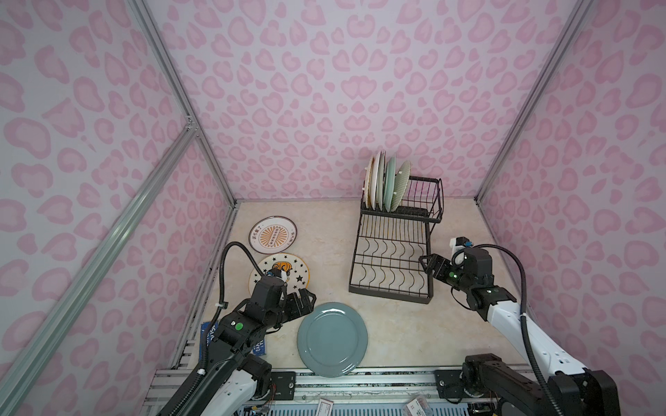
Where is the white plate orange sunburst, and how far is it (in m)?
(269, 234), 1.094 m
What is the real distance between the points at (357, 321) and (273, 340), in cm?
27.5
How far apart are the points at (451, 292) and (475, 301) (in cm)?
12.9
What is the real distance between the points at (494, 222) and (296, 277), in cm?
90.5
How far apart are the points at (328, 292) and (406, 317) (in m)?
0.28
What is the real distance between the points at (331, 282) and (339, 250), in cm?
14.0
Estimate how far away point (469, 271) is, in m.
0.67
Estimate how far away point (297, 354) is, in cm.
79.7
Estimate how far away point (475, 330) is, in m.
0.85
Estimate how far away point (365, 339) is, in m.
0.82
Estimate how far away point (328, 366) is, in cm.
76.4
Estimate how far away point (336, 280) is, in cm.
96.4
